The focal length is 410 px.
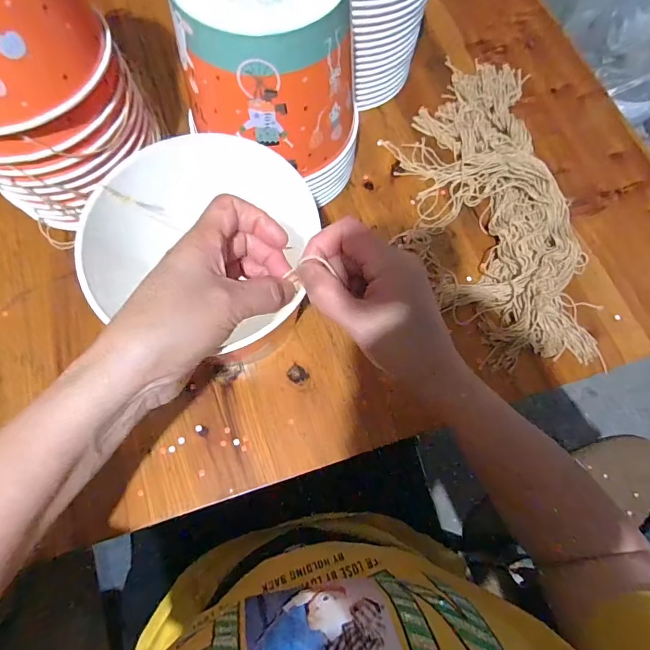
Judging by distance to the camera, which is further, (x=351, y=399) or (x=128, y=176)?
(x=351, y=399)

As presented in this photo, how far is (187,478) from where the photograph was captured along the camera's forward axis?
0.360 metres

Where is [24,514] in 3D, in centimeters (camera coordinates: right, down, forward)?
(-14.5, 9.2, 19.7)

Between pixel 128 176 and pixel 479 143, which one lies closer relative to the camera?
pixel 128 176

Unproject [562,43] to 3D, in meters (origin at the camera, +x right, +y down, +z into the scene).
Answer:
(0.309, -0.367, 0.531)

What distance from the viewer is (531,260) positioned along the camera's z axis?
1.345 ft

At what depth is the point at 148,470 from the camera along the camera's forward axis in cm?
36.2

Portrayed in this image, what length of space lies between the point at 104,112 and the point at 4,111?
7.2 centimetres

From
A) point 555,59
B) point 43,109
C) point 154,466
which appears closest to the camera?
point 43,109

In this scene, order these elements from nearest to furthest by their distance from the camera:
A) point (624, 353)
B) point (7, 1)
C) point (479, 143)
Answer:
1. point (7, 1)
2. point (624, 353)
3. point (479, 143)

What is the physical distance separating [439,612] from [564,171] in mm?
470

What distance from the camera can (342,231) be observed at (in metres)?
0.253

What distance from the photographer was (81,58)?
1.002 ft

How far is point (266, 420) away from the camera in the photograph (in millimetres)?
378

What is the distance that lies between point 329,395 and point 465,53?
1.537 feet

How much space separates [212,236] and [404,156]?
1.052 feet

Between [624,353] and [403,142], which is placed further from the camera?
[403,142]

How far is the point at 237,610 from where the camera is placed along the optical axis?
26.8 centimetres

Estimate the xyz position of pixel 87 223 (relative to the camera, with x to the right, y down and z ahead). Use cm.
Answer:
(-16.3, -7.0, 28.1)

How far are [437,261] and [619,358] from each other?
203 mm

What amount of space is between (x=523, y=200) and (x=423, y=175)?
10.9 centimetres

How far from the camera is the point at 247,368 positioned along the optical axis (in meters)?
0.392

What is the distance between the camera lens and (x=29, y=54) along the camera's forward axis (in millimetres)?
278
